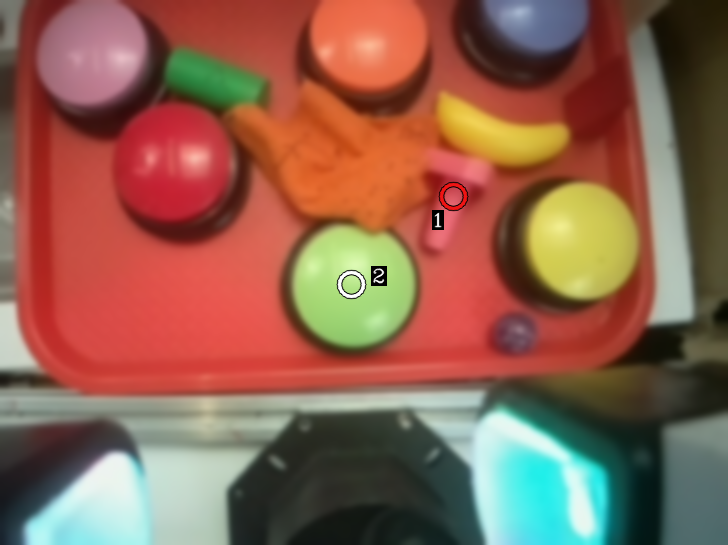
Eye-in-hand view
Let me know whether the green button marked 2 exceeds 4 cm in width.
Yep.
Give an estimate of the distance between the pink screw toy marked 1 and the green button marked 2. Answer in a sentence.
It's about 8.1 cm.
